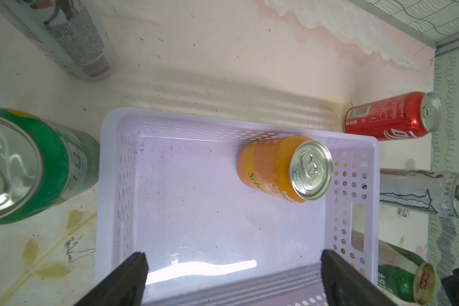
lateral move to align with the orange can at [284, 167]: right by 4.7 centimeters
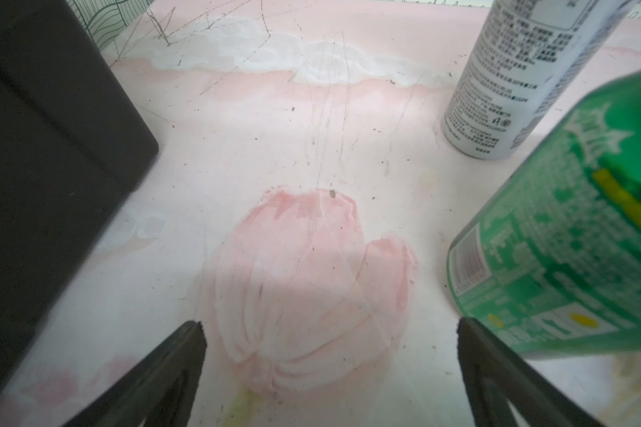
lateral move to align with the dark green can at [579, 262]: right by 6.7 centimeters
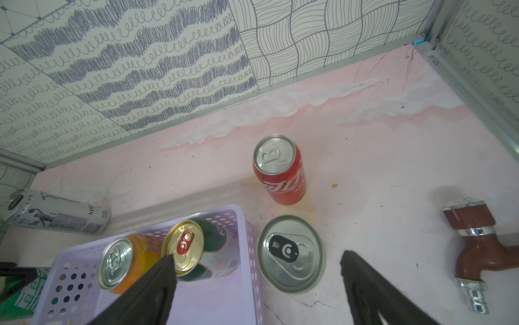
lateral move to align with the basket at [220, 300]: left by 5.6 centimeters
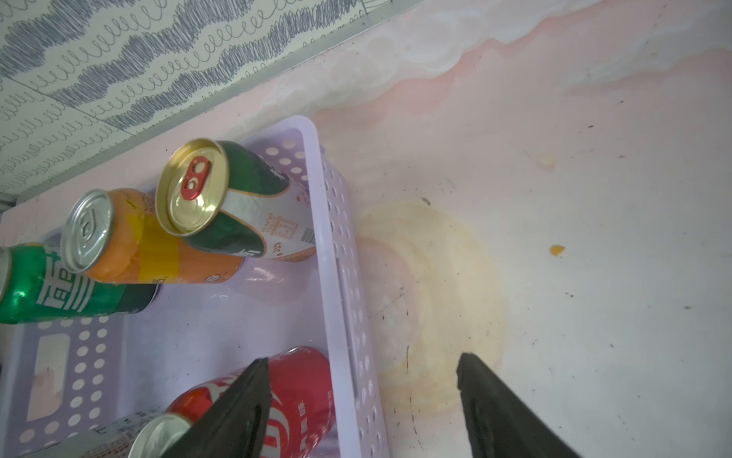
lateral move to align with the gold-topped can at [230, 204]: left by 7.3 centimeters
